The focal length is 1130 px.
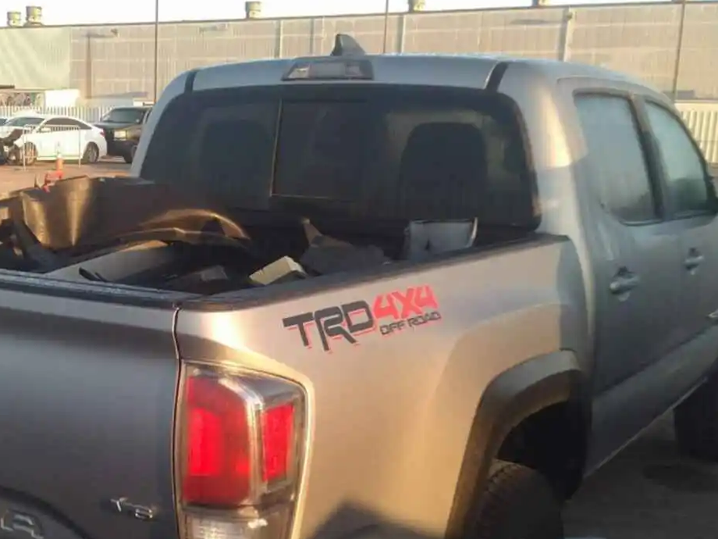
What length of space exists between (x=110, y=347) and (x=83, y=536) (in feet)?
1.40

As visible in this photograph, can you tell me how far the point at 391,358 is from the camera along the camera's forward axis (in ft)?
8.40

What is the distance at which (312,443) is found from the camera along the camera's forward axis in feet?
7.47

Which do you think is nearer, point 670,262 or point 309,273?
point 309,273

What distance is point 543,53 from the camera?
190 feet

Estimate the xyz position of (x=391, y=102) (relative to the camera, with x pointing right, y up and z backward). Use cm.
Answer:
(10, 58, -408)

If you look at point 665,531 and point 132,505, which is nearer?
point 132,505

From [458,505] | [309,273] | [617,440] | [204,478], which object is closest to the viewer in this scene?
[204,478]

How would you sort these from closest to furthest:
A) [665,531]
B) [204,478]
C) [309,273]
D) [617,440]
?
[204,478] → [309,273] → [617,440] → [665,531]

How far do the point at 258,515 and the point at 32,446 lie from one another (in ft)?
1.73

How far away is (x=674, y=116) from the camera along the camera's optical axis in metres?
5.39

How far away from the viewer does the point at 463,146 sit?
3.94 m

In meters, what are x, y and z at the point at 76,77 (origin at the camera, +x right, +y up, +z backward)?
(-17.40, 11.81, -69.61)

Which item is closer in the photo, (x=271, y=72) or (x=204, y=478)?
(x=204, y=478)

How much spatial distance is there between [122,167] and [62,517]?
105ft

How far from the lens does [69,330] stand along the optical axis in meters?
2.27

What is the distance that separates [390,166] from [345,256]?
0.60 metres

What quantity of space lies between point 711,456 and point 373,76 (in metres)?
3.17

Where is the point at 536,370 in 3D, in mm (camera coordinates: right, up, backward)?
(489, -284, -3236)

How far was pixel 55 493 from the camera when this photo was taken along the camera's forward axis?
2304 mm

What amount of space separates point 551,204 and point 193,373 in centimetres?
189

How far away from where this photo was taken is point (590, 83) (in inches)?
171

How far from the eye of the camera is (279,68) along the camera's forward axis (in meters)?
4.38
